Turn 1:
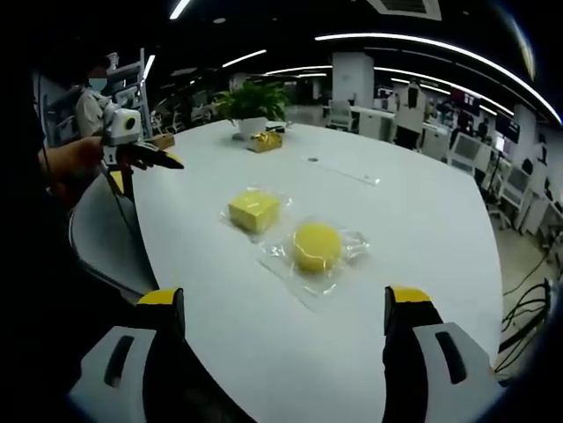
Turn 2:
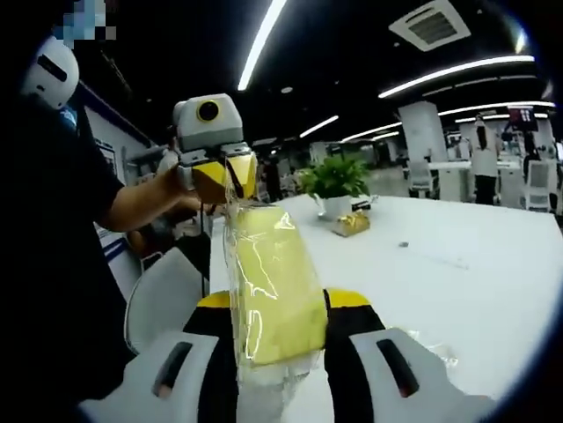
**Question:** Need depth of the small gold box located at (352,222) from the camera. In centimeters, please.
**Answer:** Depth: 73cm.

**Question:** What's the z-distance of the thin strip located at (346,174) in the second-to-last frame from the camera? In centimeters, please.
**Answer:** Roughly 57cm.

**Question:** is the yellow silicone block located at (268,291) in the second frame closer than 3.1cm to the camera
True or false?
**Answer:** False.

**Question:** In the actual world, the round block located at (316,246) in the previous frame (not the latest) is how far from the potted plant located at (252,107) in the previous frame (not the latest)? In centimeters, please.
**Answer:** approx 81cm

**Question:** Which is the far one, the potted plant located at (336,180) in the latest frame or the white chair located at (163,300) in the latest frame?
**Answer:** That would be the potted plant.

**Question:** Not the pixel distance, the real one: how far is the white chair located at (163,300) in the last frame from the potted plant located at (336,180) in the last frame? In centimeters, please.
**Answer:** About 83cm apart.

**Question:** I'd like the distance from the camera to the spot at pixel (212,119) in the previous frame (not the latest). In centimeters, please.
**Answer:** I'd estimate 439cm.

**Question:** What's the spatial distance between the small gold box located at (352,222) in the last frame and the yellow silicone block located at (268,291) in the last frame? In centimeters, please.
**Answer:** Straight line: 71cm.

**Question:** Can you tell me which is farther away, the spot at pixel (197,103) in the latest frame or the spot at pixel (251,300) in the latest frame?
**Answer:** The farther one is the spot at pixel (197,103) in the latest frame.

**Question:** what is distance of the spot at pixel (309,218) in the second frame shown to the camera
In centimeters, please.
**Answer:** I'd say 116cm.

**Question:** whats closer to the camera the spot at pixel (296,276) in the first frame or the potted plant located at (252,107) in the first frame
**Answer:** I'd say the spot at pixel (296,276) in the first frame.

